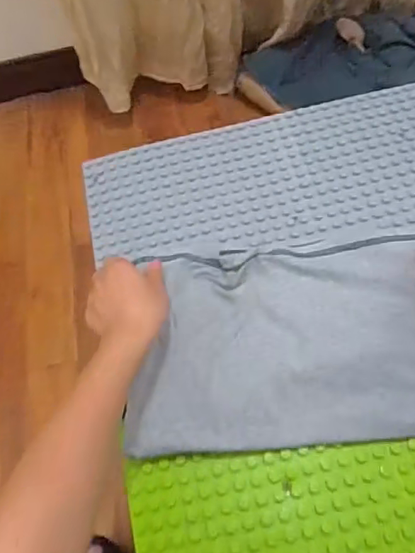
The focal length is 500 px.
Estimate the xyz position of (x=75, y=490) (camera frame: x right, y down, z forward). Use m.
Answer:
(-0.086, 0.138, 0.325)

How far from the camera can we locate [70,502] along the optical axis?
0.319 meters

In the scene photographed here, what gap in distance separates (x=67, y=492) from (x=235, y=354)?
0.224m

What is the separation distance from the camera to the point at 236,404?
1.571 feet

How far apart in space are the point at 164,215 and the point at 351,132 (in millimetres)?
254

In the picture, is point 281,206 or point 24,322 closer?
point 281,206

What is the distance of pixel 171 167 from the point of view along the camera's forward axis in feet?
2.071

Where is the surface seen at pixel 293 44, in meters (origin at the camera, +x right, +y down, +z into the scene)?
(0.174, -0.482, 1.044)

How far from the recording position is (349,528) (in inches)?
17.56

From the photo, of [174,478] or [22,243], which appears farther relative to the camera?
[22,243]

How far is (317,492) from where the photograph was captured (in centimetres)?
46.0

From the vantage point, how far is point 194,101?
1.079m

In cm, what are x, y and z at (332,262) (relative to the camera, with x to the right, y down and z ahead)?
(12.9, -1.6, 54.0)

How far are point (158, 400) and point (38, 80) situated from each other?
896 mm

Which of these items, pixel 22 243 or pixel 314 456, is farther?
pixel 22 243

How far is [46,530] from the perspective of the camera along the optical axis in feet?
0.994

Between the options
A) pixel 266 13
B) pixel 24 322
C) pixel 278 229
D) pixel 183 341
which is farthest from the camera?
pixel 266 13

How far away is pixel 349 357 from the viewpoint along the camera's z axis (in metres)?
0.488

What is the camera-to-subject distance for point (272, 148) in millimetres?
636

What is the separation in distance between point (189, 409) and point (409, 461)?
0.653ft

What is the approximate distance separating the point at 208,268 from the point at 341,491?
24.2cm

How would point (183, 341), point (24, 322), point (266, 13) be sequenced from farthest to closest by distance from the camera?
point (266, 13), point (24, 322), point (183, 341)

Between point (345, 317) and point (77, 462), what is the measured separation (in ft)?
0.958
